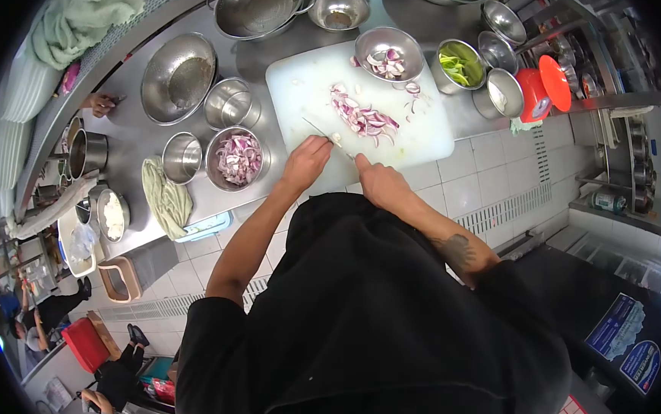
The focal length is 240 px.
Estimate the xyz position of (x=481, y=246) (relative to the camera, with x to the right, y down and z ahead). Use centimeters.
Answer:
(26.0, 6.7, 34.0)

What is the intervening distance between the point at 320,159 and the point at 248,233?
197 millimetres

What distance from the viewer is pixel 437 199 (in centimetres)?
139.5

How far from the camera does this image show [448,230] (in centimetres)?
36.9

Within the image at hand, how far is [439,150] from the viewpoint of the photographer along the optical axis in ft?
1.690

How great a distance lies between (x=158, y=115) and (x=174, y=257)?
1.251 m

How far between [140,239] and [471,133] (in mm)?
1007

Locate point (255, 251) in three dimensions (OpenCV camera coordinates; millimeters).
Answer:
(-136, 80, 407)

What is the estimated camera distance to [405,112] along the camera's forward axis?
50.2 centimetres

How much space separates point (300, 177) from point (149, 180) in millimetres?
444

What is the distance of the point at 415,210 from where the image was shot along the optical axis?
38.4 centimetres

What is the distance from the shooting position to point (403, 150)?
0.516 m

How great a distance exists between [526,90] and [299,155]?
71.7 cm

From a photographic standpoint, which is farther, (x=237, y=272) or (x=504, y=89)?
(x=504, y=89)

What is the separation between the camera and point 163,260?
48.10 inches

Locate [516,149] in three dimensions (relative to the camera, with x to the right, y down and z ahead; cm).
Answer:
(141.2, -45.2, 133.8)

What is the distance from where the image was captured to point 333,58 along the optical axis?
1.581 ft

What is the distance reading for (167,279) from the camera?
1610 mm

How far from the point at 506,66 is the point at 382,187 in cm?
58.6
